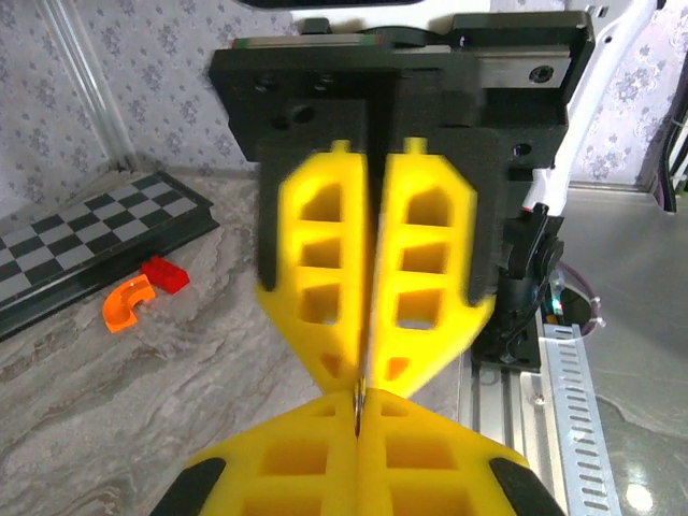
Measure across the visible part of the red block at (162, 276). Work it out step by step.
Physical size ≈ 3.4 cm
Edges: (158, 286), (170, 263)
Size in the image = √((170 - 158)² + (286 - 263)²) = 26 px
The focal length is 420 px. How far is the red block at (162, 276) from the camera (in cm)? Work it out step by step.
Distance from the camera = focal length × physical size / size in the image = 420 × 3.4 / 26 = 54.9 cm
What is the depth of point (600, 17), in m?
0.342
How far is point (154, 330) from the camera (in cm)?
51.0
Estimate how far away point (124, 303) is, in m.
0.529
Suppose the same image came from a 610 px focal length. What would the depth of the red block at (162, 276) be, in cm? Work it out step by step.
Distance from the camera = focal length × physical size / size in the image = 610 × 3.4 / 26 = 79.8 cm
